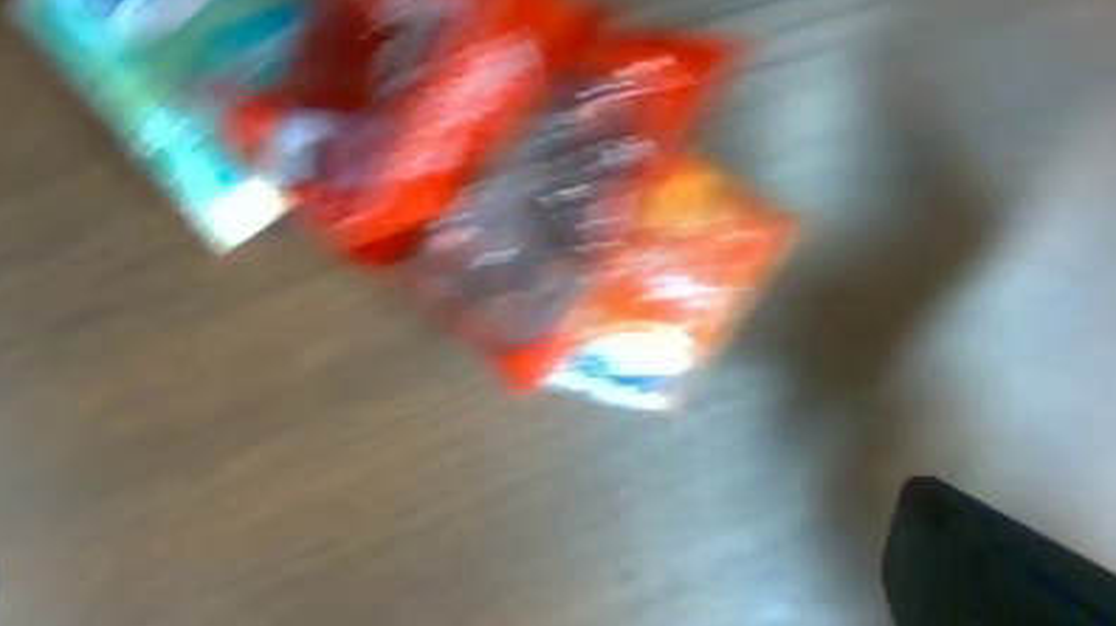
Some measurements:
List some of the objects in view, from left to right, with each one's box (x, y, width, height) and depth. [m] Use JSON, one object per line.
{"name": "red plastic wrapper", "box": [406, 34, 389, 375], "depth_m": 0.242}
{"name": "colorful plastic package", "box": [411, 34, 316, 313], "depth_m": 0.231}
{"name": "colorful plastic package", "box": [502, 155, 296, 254], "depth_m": 0.255}

